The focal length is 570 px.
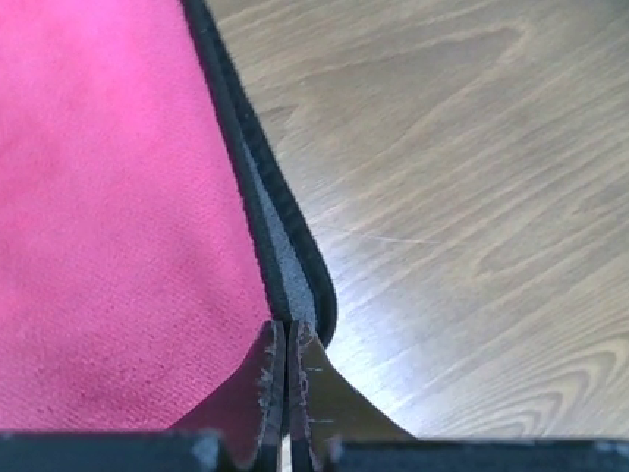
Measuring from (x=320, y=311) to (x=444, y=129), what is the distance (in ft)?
0.360

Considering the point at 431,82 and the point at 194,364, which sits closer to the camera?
the point at 194,364

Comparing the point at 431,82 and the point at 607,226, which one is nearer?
the point at 431,82

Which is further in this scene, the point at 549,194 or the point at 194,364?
the point at 549,194

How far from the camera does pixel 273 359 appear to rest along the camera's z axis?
0.363 ft

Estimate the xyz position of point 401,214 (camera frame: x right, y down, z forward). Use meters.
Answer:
(0.040, -0.010, 0.266)

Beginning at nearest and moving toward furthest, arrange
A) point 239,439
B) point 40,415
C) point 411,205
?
point 239,439, point 40,415, point 411,205

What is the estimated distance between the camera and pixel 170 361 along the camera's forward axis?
205 mm

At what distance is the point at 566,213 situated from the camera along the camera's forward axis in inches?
11.71

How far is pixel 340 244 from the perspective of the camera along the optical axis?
0.254 metres

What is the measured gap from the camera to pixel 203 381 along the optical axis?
0.207 metres

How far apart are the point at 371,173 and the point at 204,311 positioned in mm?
102

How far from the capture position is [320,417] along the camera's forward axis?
0.083 metres

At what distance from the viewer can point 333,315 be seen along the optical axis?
0.796 feet

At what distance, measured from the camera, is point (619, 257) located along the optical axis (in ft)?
1.000

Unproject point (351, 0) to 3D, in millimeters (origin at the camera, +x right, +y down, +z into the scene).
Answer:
(17, -110, 272)

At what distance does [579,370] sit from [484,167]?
113mm

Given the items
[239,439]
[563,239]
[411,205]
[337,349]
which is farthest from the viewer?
[563,239]

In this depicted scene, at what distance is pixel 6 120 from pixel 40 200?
32mm

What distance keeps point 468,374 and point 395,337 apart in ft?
0.137

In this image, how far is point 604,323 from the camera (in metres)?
0.296

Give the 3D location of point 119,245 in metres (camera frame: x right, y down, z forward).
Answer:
(-0.072, 0.003, 0.208)

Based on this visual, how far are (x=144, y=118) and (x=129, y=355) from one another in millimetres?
91
